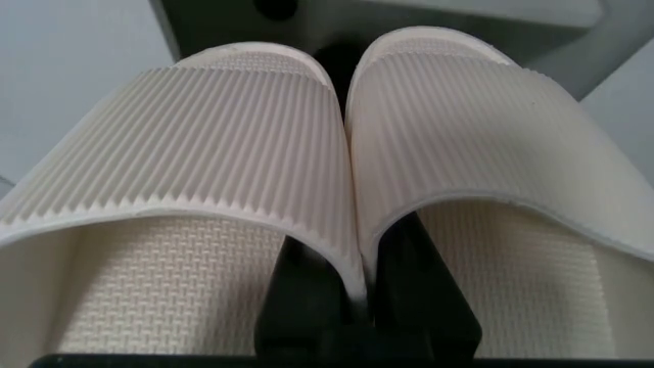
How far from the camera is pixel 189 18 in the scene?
23.6 cm
